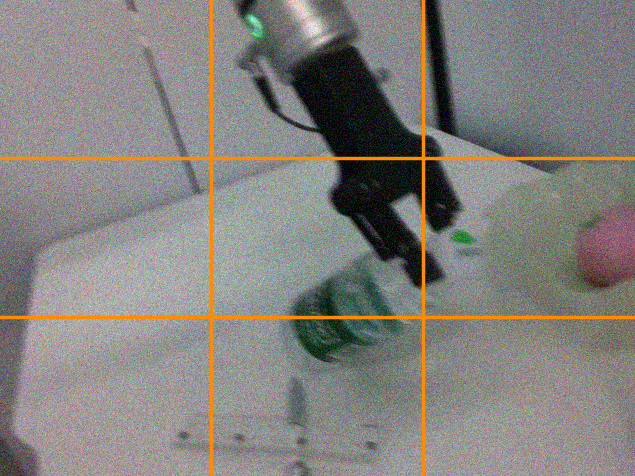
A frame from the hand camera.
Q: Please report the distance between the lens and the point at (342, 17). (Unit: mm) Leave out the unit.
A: 351
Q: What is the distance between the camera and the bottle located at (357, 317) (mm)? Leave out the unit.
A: 404
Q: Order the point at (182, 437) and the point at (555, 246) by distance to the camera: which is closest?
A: point at (182, 437)
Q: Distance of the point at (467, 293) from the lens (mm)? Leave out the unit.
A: 523
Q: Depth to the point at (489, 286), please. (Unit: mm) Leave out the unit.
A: 526
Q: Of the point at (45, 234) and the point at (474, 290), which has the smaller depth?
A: point at (474, 290)
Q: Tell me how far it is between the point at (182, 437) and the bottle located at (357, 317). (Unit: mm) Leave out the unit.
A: 160
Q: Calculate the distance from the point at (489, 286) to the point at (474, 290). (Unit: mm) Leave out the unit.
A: 14
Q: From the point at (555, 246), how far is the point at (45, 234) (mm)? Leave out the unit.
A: 653
